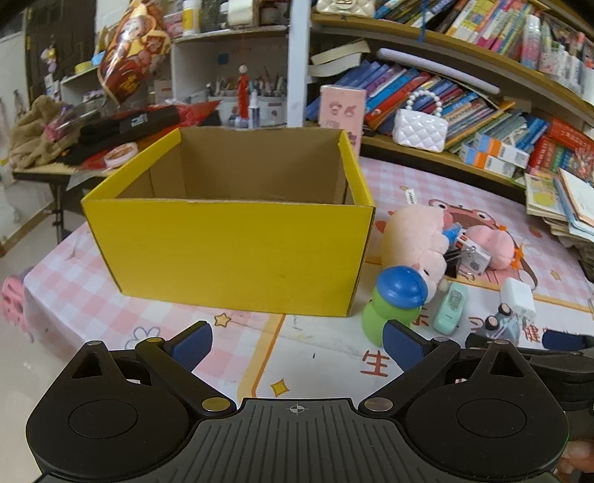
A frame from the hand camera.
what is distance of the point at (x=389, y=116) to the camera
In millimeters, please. 583 mm
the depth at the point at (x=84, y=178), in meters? 0.476 m
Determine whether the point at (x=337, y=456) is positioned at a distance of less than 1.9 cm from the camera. no
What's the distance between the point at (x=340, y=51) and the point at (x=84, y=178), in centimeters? 65.8 cm
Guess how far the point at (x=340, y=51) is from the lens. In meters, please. 0.509 m
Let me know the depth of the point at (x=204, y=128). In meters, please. 0.341 m
